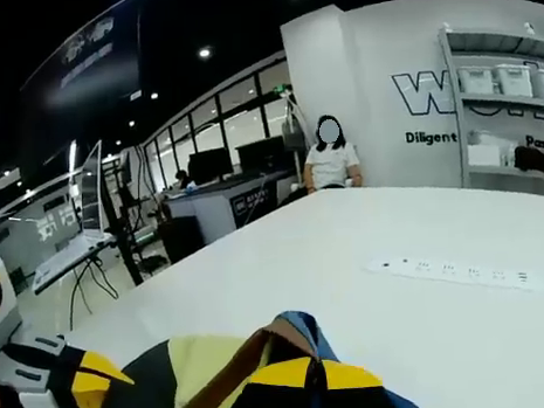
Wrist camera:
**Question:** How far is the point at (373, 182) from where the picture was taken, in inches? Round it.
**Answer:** The point at (373, 182) sits about 97 in away.

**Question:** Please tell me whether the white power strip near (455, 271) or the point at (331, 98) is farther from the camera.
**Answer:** That would be the point at (331, 98).

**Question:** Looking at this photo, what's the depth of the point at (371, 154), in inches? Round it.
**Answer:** It's roughly 95 in from the lens.

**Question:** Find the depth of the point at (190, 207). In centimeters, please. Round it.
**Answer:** About 249 cm from the camera.

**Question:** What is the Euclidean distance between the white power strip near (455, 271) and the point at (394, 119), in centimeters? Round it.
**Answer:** It comes to 233 cm.

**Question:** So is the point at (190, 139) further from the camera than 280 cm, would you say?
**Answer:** yes

